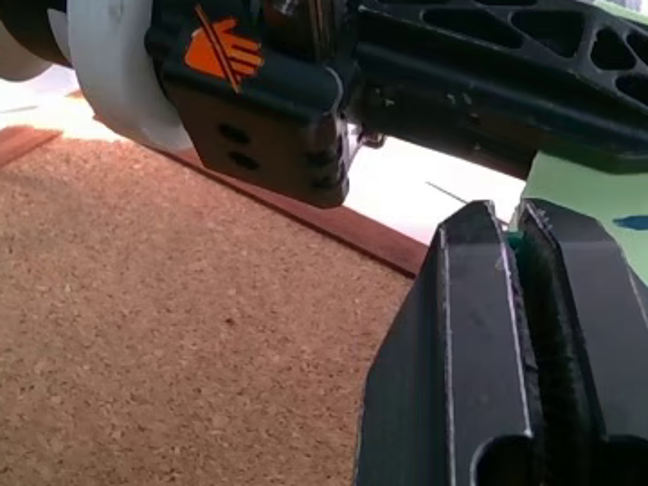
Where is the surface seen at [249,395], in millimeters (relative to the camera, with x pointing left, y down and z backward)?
(22, 46, -223)

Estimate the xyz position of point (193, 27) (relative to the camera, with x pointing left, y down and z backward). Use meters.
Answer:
(0.022, -0.036, -0.118)

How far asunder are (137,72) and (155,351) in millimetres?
125

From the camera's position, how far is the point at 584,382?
0.062 m

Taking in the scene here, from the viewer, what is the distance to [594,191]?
120mm

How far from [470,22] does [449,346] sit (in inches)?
2.97

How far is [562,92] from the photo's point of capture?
0.118 meters

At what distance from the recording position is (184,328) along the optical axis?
0.782 feet

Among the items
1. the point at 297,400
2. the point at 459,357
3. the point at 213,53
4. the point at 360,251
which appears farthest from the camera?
the point at 360,251

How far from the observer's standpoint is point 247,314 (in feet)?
0.809

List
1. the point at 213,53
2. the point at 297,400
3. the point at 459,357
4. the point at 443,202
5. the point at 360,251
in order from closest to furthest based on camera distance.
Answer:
the point at 459,357 < the point at 213,53 < the point at 297,400 < the point at 360,251 < the point at 443,202

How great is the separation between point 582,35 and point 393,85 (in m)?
0.035

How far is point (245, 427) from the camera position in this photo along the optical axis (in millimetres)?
214

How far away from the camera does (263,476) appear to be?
8.01 inches

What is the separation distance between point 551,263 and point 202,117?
0.238ft

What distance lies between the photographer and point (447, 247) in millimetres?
77

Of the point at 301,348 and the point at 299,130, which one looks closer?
the point at 299,130

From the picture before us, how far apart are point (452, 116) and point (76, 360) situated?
0.150 m

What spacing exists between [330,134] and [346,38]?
17 mm

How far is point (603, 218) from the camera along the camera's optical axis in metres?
0.118

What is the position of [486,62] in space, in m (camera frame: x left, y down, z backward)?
(-0.028, -0.031, -0.118)

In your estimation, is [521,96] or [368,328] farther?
[368,328]

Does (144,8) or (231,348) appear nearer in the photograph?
(144,8)
